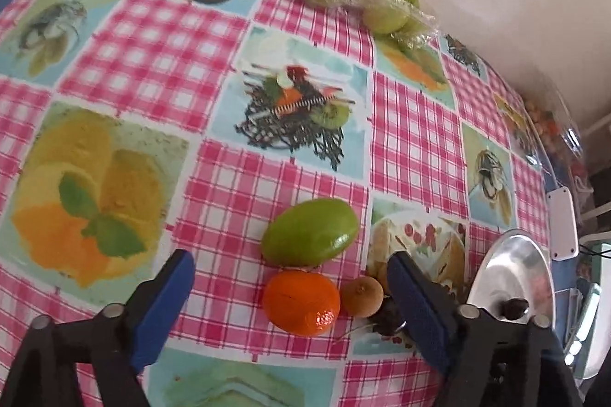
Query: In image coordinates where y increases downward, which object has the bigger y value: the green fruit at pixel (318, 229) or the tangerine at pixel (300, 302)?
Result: the tangerine
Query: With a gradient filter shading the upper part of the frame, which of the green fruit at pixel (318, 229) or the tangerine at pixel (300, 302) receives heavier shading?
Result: the green fruit
